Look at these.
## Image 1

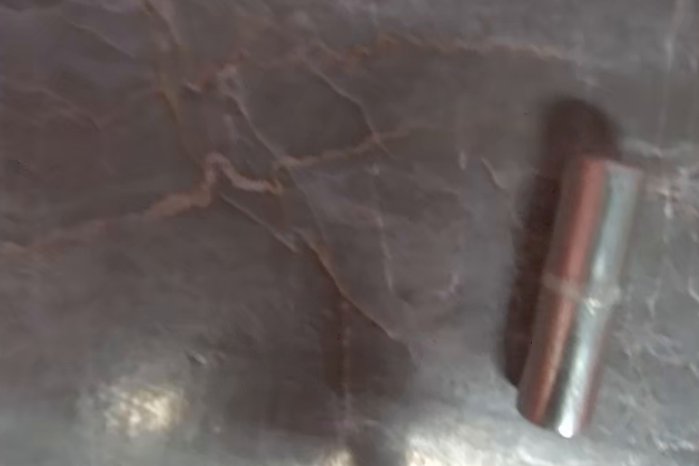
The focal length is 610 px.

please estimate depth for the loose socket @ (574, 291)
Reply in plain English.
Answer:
From the viewpoint of this photo, the loose socket @ (574, 291) is 109 millimetres away.
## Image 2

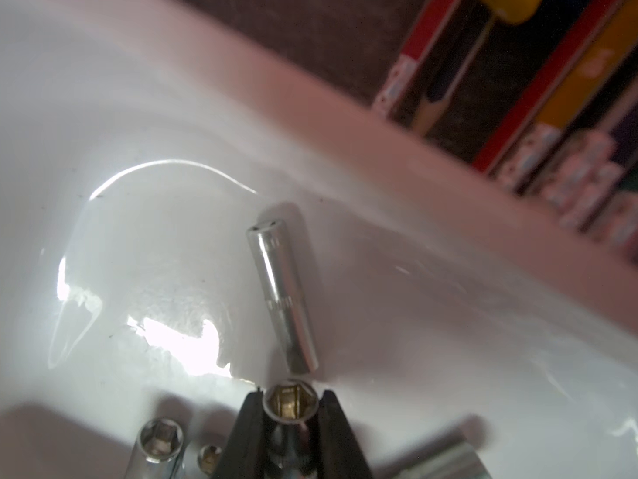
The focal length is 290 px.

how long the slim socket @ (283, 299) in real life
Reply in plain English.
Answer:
The overall length of the slim socket @ (283, 299) works out to 49 millimetres.
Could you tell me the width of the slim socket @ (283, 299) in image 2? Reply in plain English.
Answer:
Edge to edge, the slim socket @ (283, 299) in image 2 spans 12 millimetres.
